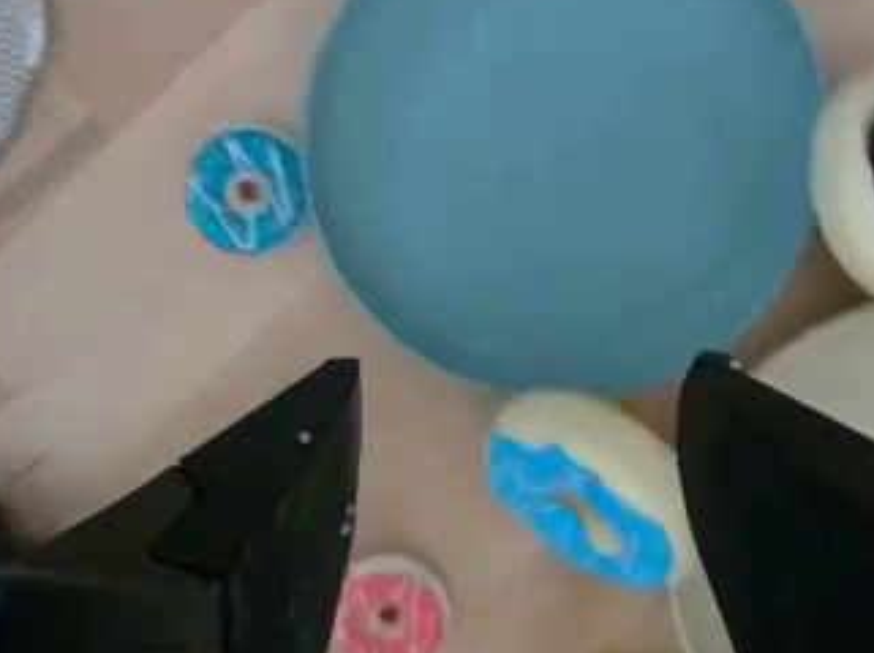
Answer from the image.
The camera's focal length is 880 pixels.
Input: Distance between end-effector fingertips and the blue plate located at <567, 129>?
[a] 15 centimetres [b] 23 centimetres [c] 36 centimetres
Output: [b]
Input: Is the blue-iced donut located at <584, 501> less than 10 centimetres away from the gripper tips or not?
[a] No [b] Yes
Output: [a]
